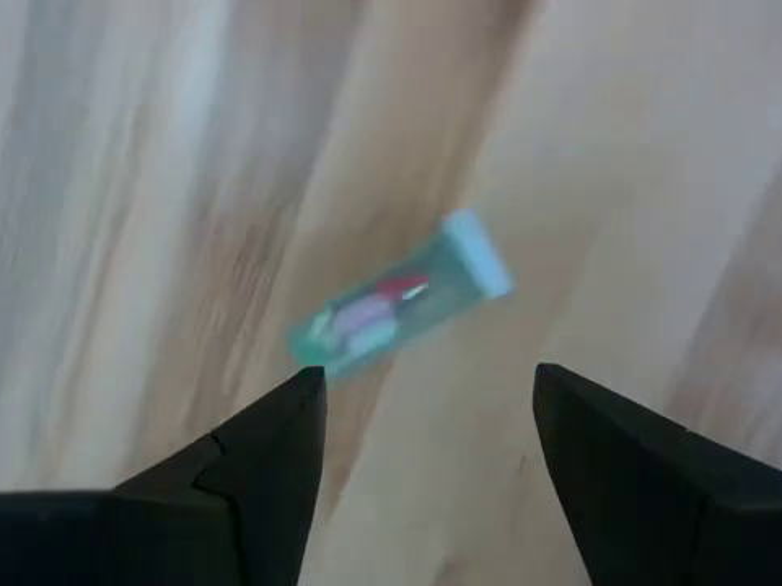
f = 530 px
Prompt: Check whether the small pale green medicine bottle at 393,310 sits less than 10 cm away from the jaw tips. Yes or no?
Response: yes

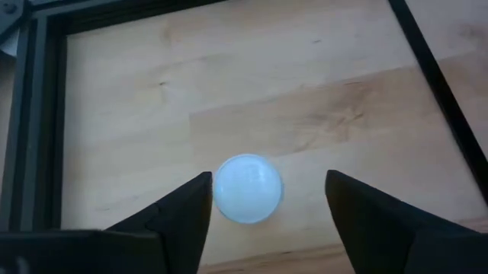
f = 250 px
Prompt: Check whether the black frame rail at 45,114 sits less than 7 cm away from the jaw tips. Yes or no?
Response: no

